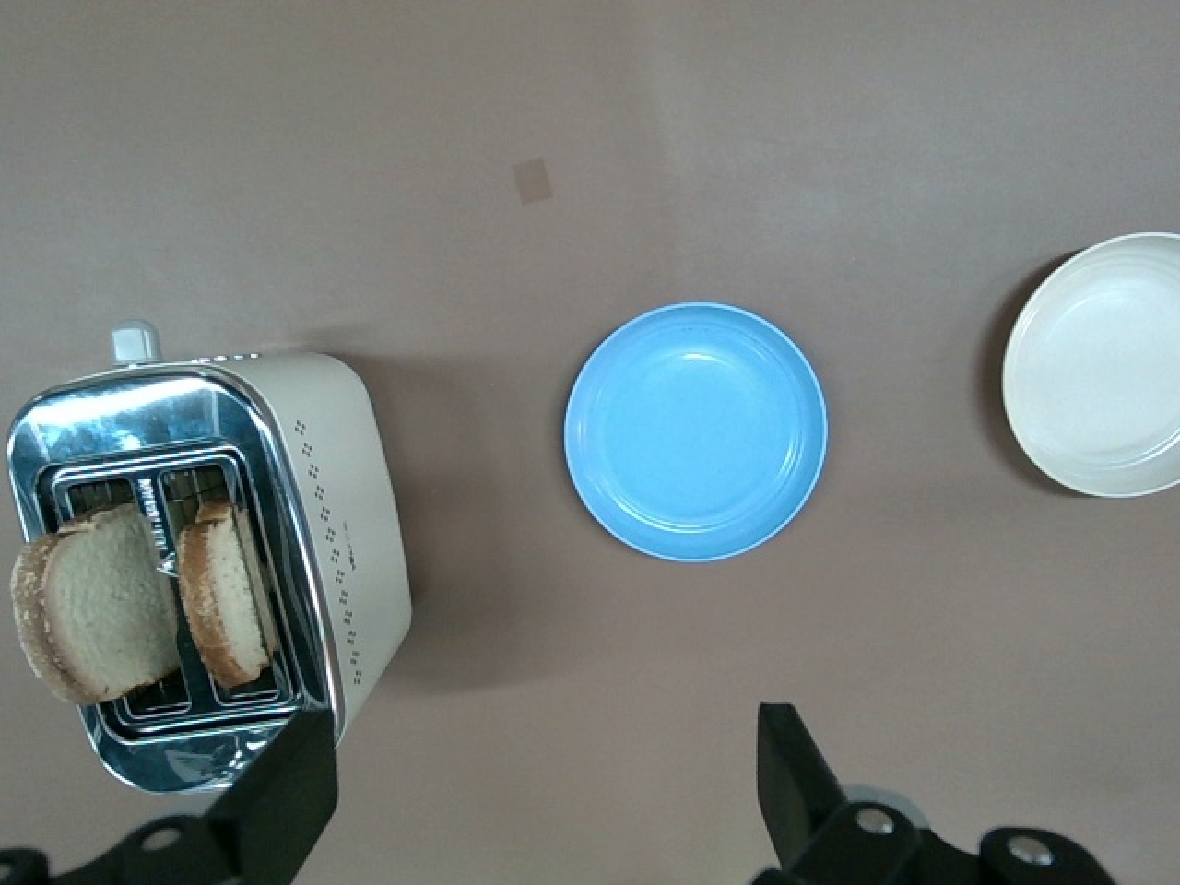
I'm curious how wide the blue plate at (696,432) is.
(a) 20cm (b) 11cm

(a)

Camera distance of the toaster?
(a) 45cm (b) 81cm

(a)

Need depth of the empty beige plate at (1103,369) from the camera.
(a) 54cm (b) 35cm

(a)

